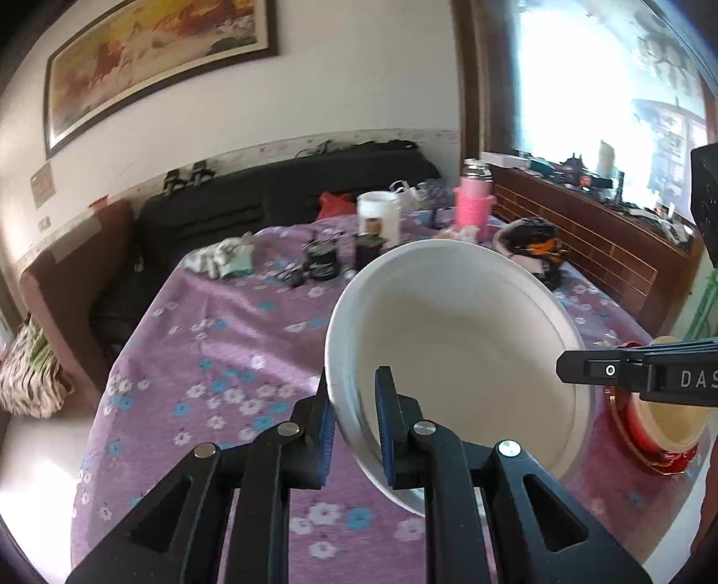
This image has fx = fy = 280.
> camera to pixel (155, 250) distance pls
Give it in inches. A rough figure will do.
About 51 inches
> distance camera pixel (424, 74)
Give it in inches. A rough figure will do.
About 53 inches
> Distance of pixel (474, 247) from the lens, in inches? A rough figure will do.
About 6 inches
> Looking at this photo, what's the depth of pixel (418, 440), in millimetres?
About 72 millimetres
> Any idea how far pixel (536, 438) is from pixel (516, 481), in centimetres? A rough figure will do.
About 9 centimetres
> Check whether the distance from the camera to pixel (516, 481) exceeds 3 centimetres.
Yes
